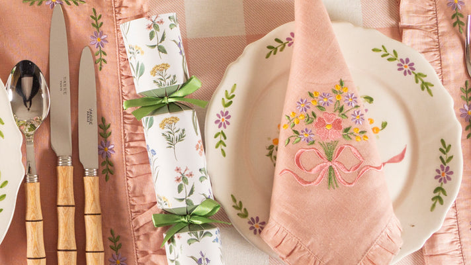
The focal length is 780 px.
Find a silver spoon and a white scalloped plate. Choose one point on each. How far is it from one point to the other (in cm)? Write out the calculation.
Silver spoon: at (29, 123), depth: about 66.5 cm
White scalloped plate: at (389, 104), depth: about 70.0 cm
Difference across the image: about 31.5 cm
Depth difference = 70.0 - 66.5 = 3.5 cm
Straight-line distance = sqrt(difference across the image^2 + depth difference^2) = sqrt(31.5^2 + 3.5^2) = 31.7 cm
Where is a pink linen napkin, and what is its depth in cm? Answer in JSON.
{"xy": [329, 169], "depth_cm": 65.9}
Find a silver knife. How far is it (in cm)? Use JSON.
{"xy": [61, 150], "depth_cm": 66.9}
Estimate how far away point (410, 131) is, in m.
0.699
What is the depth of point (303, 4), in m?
0.668
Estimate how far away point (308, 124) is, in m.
0.663
